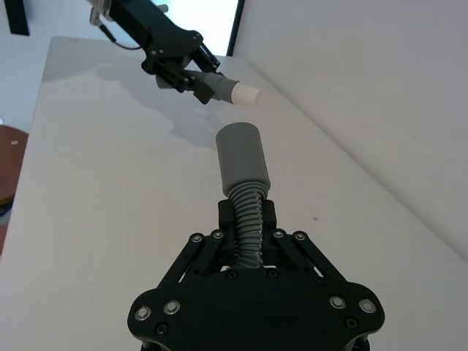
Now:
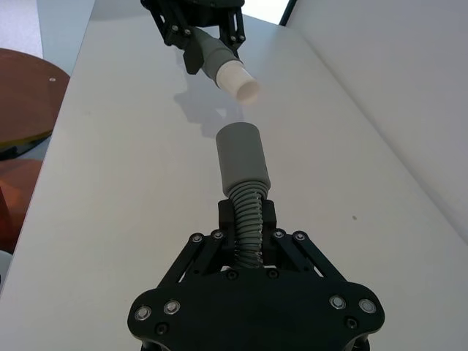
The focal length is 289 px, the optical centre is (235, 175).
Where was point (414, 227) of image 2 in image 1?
[374, 219]
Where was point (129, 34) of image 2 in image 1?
[83, 89]
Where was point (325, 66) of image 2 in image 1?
[273, 87]
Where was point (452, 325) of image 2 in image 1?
[419, 300]
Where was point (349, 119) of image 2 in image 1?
[301, 131]
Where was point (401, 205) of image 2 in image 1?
[360, 200]
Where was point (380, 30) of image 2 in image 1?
[314, 48]
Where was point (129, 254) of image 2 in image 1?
[106, 295]
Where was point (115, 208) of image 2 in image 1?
[88, 254]
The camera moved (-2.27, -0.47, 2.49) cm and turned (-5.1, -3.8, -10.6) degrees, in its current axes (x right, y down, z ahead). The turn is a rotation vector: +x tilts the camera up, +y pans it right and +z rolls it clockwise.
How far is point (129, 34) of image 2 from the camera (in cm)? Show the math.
Same point in image 1: (83, 89)
Lens distortion: small
Without the rotation = (83, 89) rotated by (5.1, 3.8, 10.6) degrees = (122, 38)
Parallax in x = 122 - 129 = -7 px, too small to triangulate
Estimated depth ≈ 51.0 cm
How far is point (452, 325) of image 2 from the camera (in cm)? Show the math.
Same point in image 1: (419, 300)
Lens distortion: small
Without the rotation = (419, 300) rotated by (5.1, 3.8, 10.6) degrees = (415, 308)
Parallax in x = 415 - 452 = -37 px
Pixels from centre = 415 - 235 = 180 px
Depth = (focal length × move right - pixels from centre × move ahead) / parallax = (289 × (-2.27) - 180 × 2.49) / (-37) = (-656.03 - 448.2) / (-37) = -1104.23 / (-37) = 29.8 cm
